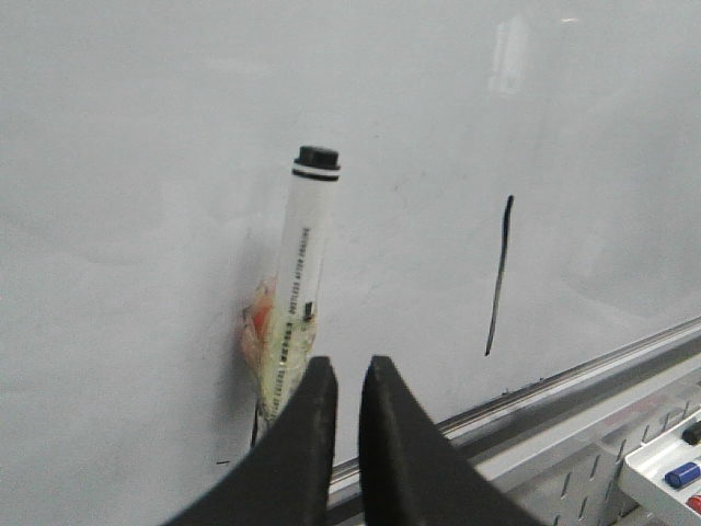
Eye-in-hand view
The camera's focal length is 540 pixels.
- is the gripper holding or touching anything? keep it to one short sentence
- the dark fingers are right by the lower part of a white marker, but it's not clear from this view whether they're touching it.
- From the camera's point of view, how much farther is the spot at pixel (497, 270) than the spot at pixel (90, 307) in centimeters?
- Around 11.3 centimeters.
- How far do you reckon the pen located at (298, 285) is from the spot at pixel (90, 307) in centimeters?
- Around 6.3 centimeters.
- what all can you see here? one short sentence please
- a white marker with a black end, a whiteboard with a black line on it, a metal ledge, dark gripper fingers, and a white tray with black and blue items at the lower right.
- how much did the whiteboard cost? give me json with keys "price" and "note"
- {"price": null, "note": "can't tell the price from a photo"}
